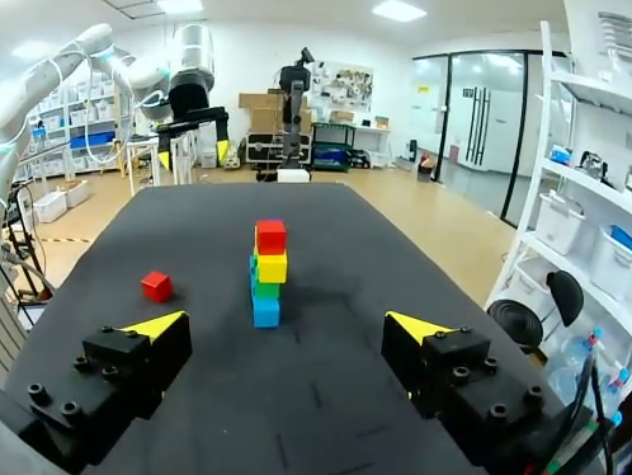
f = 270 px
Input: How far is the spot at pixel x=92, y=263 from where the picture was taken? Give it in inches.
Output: 14.0
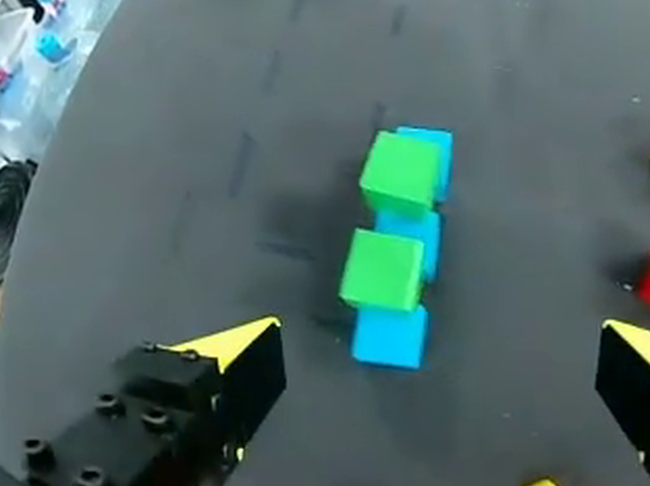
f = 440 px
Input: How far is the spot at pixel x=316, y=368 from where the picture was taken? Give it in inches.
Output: 9.3
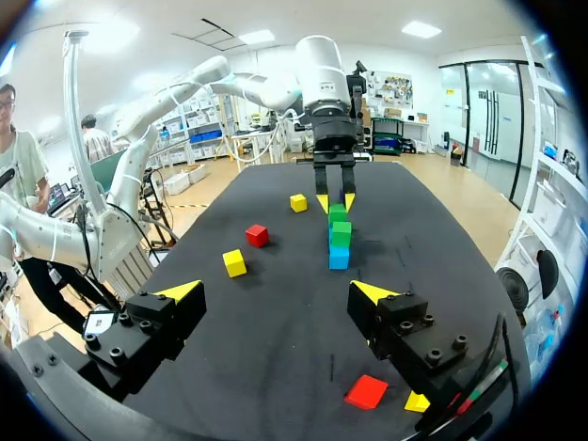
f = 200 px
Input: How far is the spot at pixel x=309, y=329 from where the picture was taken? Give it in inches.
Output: 8.9
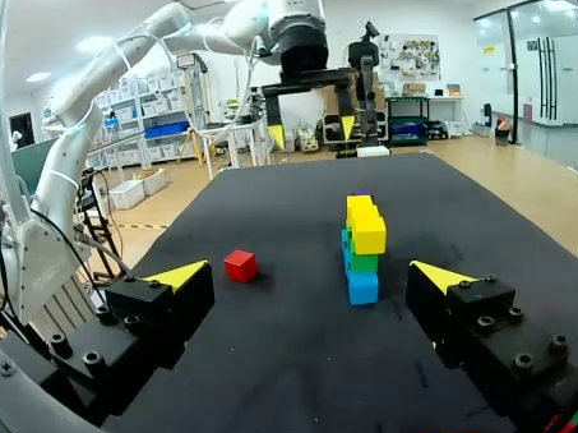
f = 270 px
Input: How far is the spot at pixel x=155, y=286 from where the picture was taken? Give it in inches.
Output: 3.1
